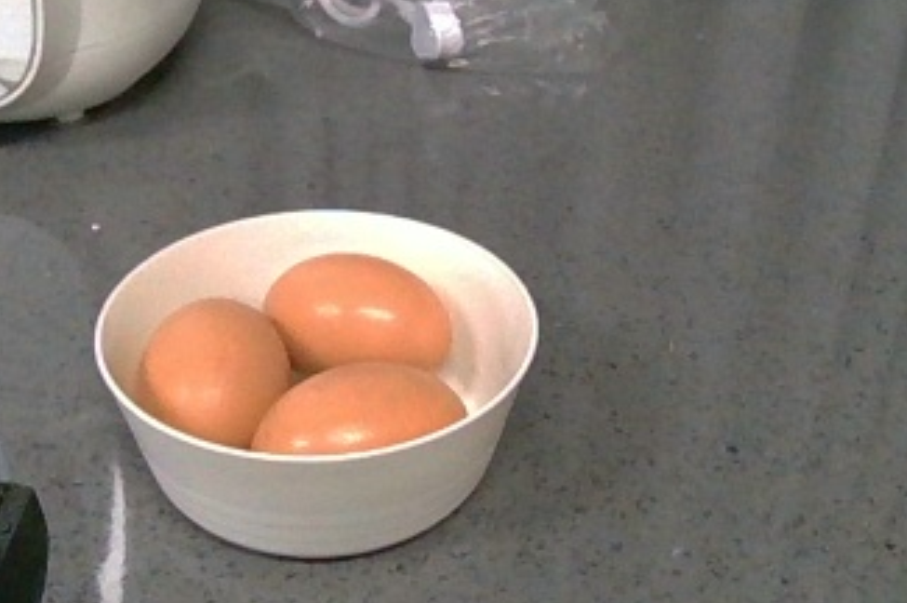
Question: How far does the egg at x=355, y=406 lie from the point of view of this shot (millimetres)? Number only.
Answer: 274

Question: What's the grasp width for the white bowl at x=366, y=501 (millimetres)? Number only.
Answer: 109

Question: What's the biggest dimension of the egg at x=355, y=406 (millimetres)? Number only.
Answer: 49

